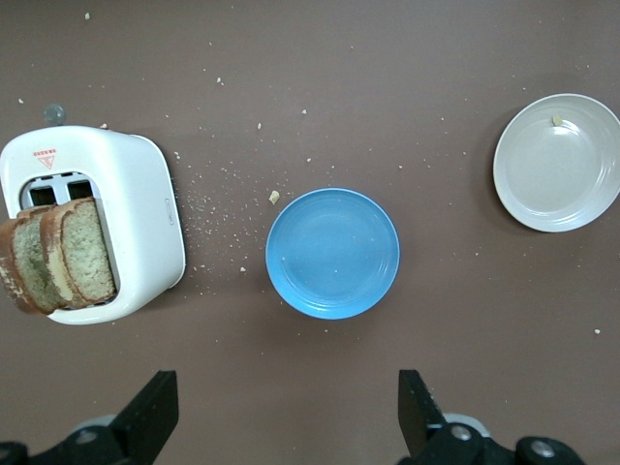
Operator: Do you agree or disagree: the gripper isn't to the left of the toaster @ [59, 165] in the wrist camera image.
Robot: agree
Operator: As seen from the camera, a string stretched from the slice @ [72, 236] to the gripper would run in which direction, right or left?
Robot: right
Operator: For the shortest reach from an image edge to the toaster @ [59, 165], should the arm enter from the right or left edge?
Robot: left
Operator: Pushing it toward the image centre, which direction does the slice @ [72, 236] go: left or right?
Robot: right
